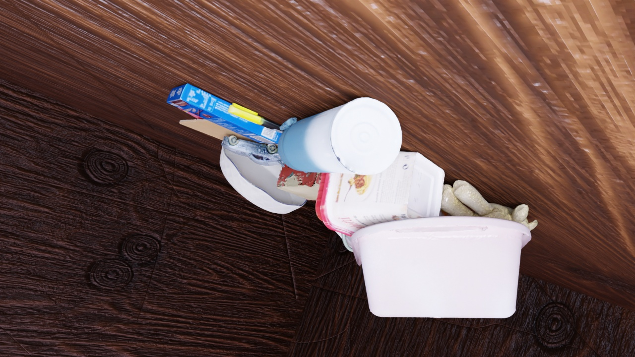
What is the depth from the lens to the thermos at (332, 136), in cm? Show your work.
Edges: (279, 137), (402, 137)
Real span across the view ≈ 12.8 cm
Span in pixels = 402 − 279 = 123 px
Focal length ≈ 460 px
Depth = focal length × real span ÷ span in pixels = 460 × 12.8 ÷ 123 = 47.9 cm
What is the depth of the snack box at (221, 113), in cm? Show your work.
Edges: (170, 92), (279, 137)
Real span across the view ≈ 17.1 cm
Span in pixels = √((279 − 170)² + (137 − 92)²) = 118 px
Depth = focal length × real span ÷ span in pixels = 460 × 17.1 ÷ 118 = 66.7 cm
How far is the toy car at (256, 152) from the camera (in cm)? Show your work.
Edges: (221, 144), (280, 156)
Real span across the view ≈ 10.6 cm
Span in pixels = √((280 − 221)² + (156 − 144)²) = 60 px
Depth = focal length × real span ÷ span in pixels = 460 × 10.6 ÷ 60 = 81.3 cm
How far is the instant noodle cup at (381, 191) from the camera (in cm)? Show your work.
Edges: (315, 207), (444, 178)
Real span across the view ≈ 16.2 cm
Span in pixels = √((444 − 315)² + (207 − 178)²) = 132 px
Depth = focal length × real span ÷ span in pixels = 460 × 16.2 ÷ 132 = 56.5 cm
